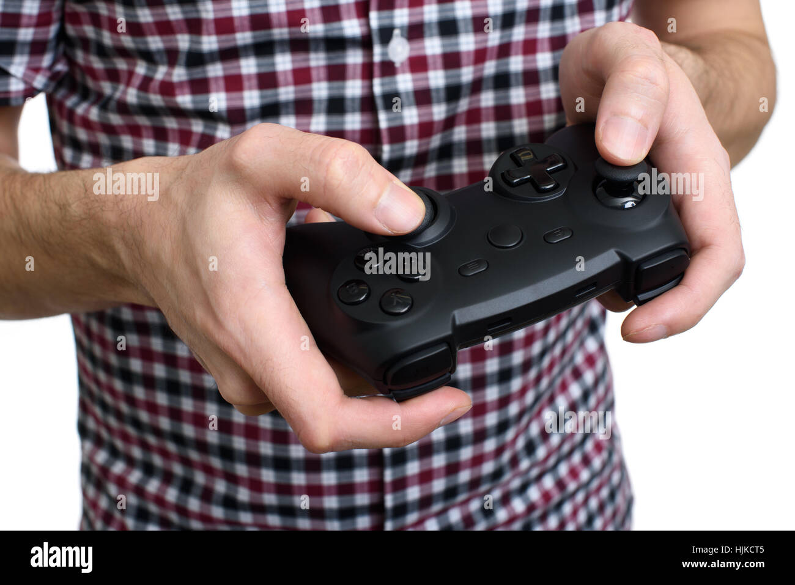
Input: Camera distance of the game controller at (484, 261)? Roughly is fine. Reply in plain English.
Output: The game controller at (484, 261) sits about 16 inches away.
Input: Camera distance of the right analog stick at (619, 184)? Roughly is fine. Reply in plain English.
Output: The right analog stick at (619, 184) sits about 16 inches away.
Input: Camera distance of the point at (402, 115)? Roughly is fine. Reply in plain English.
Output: The point at (402, 115) sits about 18 inches away.
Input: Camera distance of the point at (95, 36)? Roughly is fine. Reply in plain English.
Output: The point at (95, 36) sits about 18 inches away.
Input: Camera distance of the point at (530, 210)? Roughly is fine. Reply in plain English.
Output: The point at (530, 210) sits about 16 inches away.
